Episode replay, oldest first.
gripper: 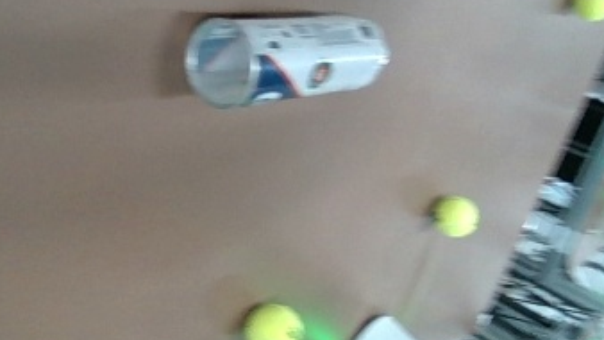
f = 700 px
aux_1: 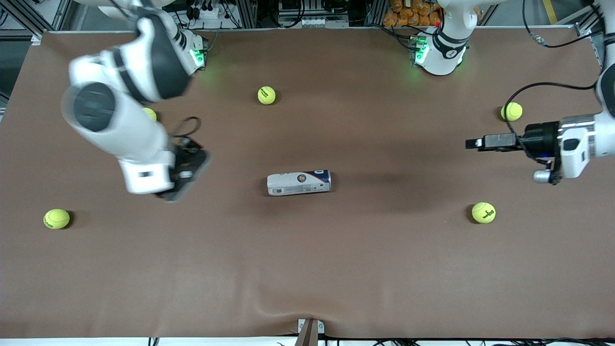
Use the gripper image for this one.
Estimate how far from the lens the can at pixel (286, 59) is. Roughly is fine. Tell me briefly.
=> Depth: 58 cm.
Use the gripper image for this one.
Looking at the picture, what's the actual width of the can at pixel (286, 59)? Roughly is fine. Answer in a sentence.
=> It's about 7 cm across.
